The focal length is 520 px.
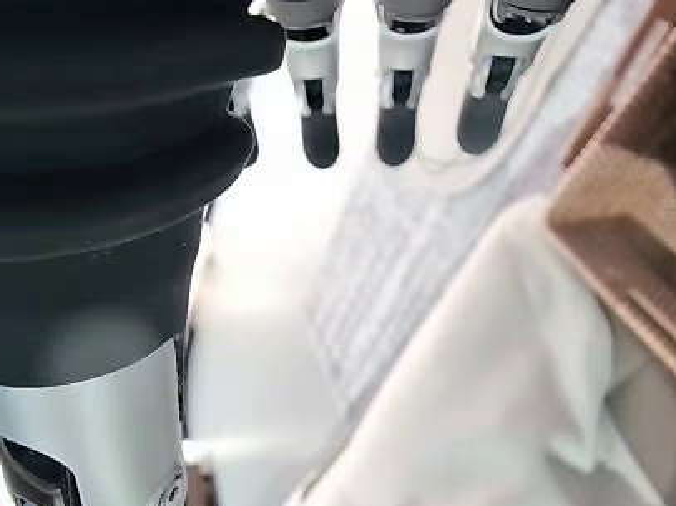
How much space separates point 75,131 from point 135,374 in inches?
1.17

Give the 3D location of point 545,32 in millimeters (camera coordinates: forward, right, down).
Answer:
(142, 54, -57)

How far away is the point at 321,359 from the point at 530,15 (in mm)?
1318

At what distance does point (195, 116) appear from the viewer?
2.40 inches

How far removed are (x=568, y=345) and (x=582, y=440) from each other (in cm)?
8.2

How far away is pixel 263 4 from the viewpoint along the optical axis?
11.7 cm

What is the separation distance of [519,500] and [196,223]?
0.417 meters

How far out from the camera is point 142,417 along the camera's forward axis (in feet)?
0.217

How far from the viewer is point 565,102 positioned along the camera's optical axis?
810 mm

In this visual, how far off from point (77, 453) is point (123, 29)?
0.049 meters

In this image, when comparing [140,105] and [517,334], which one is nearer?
[140,105]

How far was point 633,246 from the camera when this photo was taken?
20.93 inches

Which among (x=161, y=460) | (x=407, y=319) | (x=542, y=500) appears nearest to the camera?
(x=161, y=460)

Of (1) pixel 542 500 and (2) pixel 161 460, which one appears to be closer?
(2) pixel 161 460

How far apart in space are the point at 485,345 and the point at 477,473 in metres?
0.118

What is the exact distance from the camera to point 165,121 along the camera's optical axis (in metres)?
0.057

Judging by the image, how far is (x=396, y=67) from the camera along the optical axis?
0.501 feet

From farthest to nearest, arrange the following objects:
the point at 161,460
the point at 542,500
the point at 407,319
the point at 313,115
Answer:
the point at 407,319
the point at 542,500
the point at 313,115
the point at 161,460

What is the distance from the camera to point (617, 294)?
0.459 m

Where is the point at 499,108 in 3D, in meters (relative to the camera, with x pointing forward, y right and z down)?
(0.167, 0.050, -0.044)

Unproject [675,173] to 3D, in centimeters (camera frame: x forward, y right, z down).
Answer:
(52.1, 32.4, -7.6)

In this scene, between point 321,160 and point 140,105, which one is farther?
point 321,160

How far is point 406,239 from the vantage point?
43.77 inches
